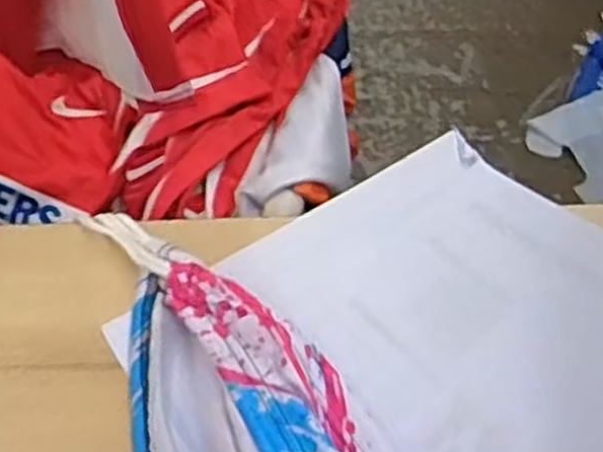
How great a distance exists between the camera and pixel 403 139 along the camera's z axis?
5.015 ft

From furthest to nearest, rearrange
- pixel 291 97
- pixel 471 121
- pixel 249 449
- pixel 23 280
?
pixel 471 121 > pixel 291 97 > pixel 23 280 > pixel 249 449

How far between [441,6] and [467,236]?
132.1 centimetres

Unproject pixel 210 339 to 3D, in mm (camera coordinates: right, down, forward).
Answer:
(-53, 66, 464)

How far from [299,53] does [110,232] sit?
0.837ft

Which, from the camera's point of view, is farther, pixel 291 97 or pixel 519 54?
pixel 519 54

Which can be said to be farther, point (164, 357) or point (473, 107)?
point (473, 107)

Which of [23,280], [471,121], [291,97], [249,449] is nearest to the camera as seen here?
[249,449]

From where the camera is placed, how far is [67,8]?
0.500m

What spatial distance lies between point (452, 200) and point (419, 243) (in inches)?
1.56

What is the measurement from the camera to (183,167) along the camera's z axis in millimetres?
650

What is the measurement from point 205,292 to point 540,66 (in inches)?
52.52

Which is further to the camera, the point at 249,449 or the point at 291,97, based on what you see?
the point at 291,97

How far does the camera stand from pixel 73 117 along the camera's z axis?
2.355 feet

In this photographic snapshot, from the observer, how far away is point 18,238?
1.693 feet

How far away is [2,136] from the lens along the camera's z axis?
2.307 ft

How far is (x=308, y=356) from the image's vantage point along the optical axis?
1.591 ft

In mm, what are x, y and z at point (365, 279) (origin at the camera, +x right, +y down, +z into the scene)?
(40, 34, 516)

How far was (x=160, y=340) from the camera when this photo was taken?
18.74 inches

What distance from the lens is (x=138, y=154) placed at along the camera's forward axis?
0.651m

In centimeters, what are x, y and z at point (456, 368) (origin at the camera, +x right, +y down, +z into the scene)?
(9.2, 8.5, 48.6)

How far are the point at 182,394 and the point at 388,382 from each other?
0.122 meters

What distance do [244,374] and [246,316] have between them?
40 mm
